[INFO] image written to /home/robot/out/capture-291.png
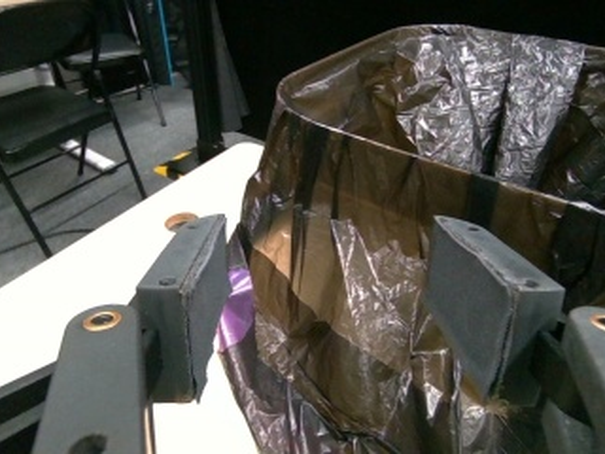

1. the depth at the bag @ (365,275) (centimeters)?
About 13.0 cm.
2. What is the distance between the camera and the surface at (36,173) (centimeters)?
About 181.5 cm.
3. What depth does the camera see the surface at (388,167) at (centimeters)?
About 12.0 cm.
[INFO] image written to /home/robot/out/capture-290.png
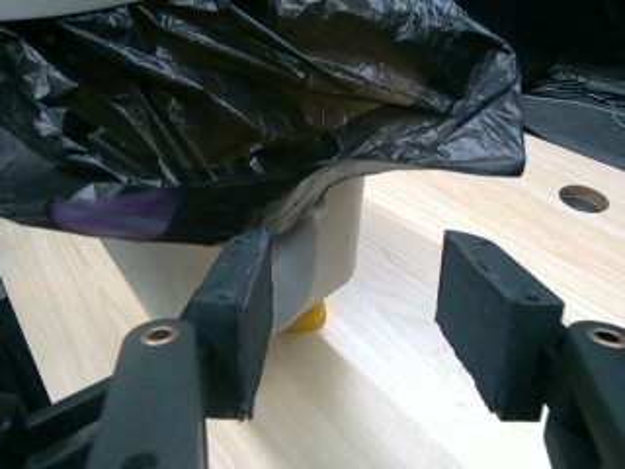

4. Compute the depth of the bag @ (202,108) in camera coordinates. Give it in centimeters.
About 11.8 cm.
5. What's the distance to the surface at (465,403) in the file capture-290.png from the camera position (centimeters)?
About 30.0 cm.
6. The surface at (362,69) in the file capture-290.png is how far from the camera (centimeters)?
About 13.3 cm.
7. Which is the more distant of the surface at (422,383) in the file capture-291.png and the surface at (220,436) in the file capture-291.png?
The surface at (220,436) in the file capture-291.png.
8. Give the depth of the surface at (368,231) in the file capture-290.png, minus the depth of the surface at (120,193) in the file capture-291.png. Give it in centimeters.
-129.5 cm.
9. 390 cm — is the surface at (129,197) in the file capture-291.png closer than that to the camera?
Yes.
